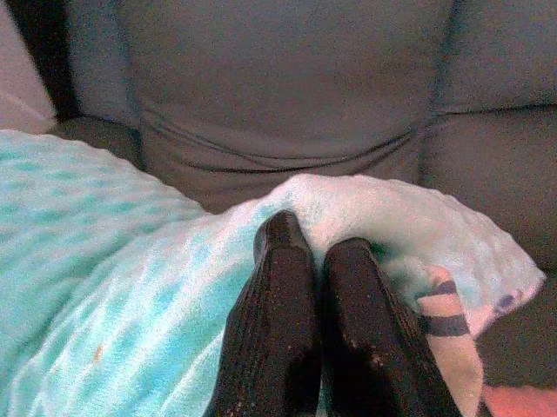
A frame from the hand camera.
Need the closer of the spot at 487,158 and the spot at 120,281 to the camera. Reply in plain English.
Comparing how far the spot at 487,158 and the spot at 120,281 are from the camera, the nearer is the spot at 120,281.
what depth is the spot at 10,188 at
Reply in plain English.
In camera coordinates, the spot at 10,188 has a depth of 17.7 centimetres.
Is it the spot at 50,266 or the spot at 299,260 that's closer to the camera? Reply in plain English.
Depth-wise, of the spot at 50,266 and the spot at 299,260, the nearer is the spot at 299,260.
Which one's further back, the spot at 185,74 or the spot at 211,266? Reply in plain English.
Of the spot at 185,74 and the spot at 211,266, the camera is farther from the spot at 185,74.
